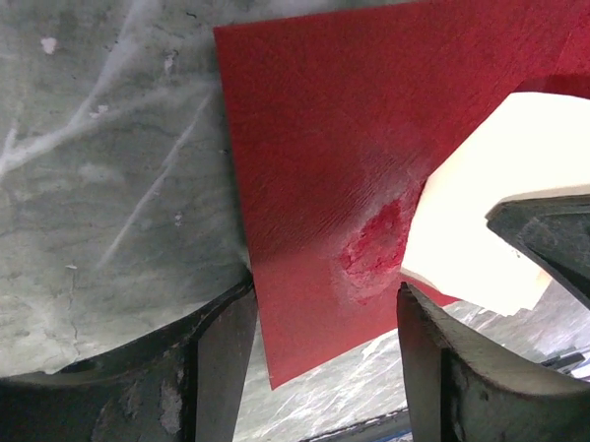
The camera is 90 millimetres above the work surface.
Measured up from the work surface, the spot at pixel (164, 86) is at 0 millimetres.
